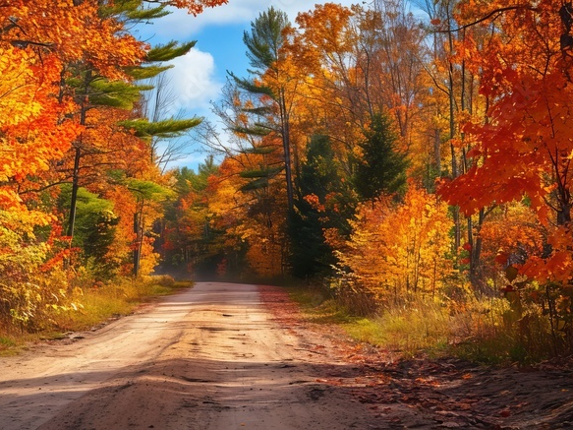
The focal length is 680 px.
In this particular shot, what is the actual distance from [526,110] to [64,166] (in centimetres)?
2124

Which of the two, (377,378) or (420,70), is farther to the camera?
(420,70)

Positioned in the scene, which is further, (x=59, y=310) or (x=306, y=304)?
(x=306, y=304)

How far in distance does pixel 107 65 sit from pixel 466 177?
891 cm

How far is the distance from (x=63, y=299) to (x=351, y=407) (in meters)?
11.0

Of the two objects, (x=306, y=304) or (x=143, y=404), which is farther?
(x=306, y=304)

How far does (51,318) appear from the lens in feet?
50.9

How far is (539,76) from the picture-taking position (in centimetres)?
1112

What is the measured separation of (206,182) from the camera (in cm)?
7020

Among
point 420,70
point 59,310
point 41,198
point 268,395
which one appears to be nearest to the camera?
point 268,395

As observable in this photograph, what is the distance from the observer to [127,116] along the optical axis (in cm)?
3369

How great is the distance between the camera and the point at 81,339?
536 inches

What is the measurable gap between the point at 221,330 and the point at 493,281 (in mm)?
6752

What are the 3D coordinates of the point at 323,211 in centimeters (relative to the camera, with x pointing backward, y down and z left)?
(-3566, -20, -189)

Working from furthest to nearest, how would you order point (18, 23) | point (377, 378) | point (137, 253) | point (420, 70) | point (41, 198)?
point (137, 253) → point (420, 70) → point (41, 198) → point (18, 23) → point (377, 378)

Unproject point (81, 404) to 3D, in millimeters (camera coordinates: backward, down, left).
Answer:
(-6426, 1845, 1991)

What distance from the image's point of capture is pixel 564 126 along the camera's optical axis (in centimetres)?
880

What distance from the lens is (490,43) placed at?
1227 cm

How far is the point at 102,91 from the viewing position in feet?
85.2

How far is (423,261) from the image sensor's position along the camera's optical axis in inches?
720

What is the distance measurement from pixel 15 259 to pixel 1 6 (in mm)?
5455

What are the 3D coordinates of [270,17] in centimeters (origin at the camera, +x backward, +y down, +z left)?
(-4266, -1235, 102)

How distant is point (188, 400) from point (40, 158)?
12.1 metres
